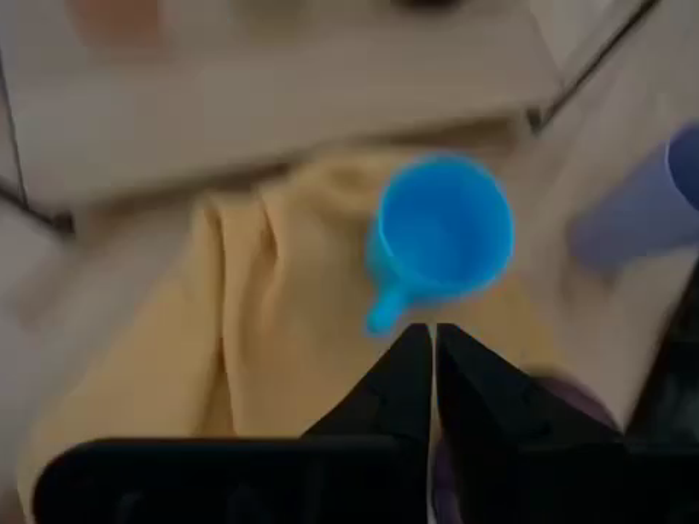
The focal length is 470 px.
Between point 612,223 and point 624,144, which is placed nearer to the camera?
point 612,223

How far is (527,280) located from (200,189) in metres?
0.280

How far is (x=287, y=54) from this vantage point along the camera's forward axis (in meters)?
0.384

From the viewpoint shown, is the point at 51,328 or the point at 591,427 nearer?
the point at 591,427

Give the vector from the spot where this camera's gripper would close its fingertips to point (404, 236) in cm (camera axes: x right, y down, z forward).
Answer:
(1.8, -3.8, 21.9)

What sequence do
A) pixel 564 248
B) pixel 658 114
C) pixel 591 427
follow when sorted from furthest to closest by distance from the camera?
pixel 658 114, pixel 564 248, pixel 591 427

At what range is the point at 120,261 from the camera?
0.356 metres

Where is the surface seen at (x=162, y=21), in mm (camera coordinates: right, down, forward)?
(-144, -187, 380)

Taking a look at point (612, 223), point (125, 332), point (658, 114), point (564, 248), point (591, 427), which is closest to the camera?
point (591, 427)

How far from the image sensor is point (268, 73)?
0.376m

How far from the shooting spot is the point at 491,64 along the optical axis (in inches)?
16.14

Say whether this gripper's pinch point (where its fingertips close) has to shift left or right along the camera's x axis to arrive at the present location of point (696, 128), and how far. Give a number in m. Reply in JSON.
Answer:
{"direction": "right", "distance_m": 0.217}

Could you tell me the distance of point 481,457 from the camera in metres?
0.066

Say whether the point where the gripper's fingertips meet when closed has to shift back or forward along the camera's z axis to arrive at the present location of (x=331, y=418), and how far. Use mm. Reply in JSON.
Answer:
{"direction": "back", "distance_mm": 45}

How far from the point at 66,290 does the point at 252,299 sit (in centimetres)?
13.6

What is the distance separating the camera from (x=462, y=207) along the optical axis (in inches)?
12.56

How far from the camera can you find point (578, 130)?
0.453 meters

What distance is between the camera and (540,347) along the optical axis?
14.77 inches

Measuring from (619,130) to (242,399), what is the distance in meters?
0.441

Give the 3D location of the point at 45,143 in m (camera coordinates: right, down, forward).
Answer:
(-0.204, -0.080, 0.338)

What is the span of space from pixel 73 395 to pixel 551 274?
0.369 metres

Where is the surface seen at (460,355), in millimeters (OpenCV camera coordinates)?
(20, 17, 83)

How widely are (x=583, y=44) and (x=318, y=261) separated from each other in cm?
39.0

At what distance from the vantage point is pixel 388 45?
1.307 feet

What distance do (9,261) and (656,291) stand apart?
52.6 centimetres

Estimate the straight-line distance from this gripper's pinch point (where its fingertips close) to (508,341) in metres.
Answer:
0.286

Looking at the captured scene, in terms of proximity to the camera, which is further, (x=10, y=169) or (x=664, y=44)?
(x=664, y=44)
